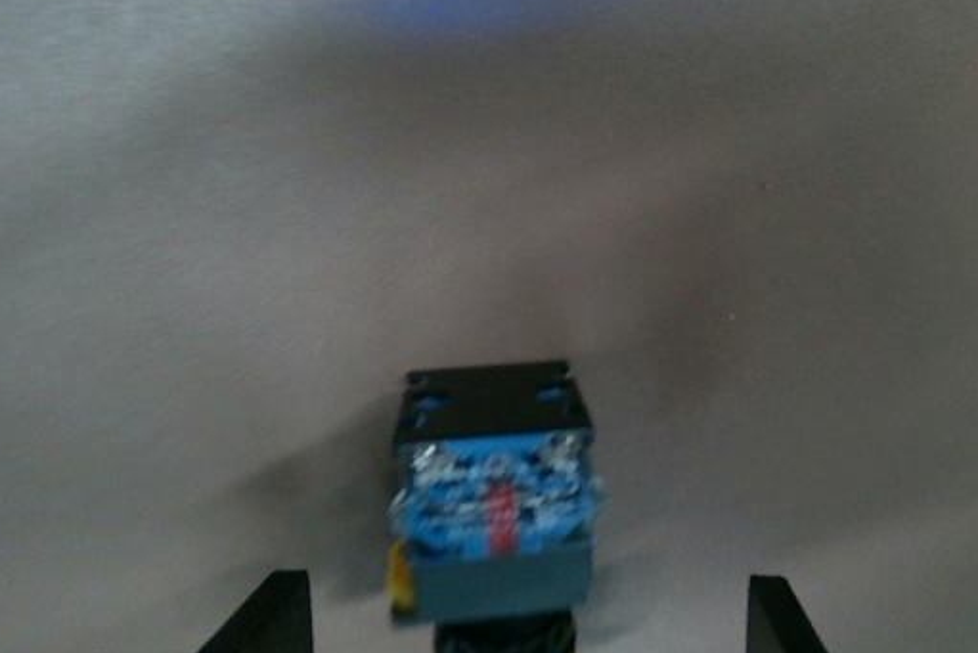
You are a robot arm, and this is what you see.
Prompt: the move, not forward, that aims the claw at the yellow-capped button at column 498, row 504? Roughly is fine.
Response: 0cm left and 3cm up

